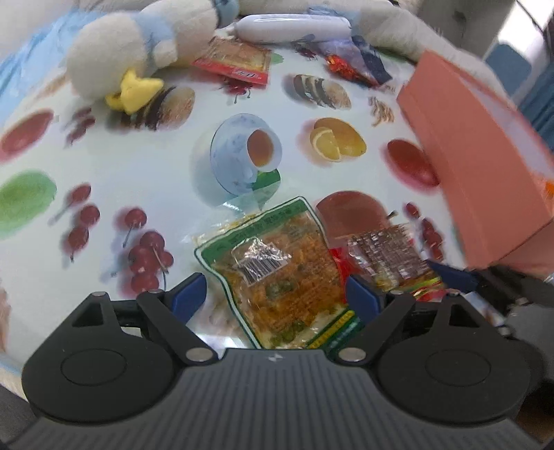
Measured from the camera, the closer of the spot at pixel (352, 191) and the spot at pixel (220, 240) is the spot at pixel (220, 240).
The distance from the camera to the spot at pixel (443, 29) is 1309 mm.
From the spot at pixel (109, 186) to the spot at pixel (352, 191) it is 218 mm.
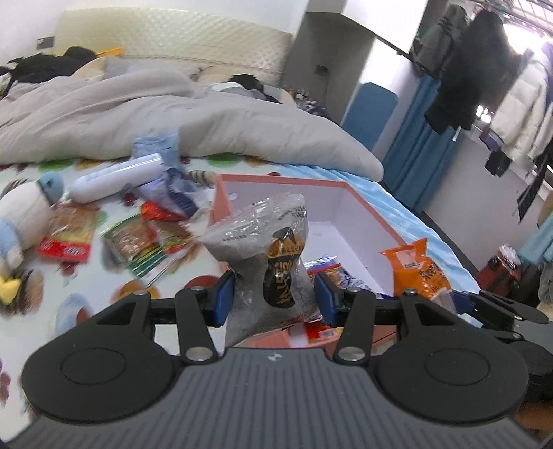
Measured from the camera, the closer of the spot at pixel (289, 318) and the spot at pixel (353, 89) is the spot at pixel (289, 318).
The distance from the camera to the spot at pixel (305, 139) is 838 mm.
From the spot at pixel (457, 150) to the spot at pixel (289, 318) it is 2392 mm.
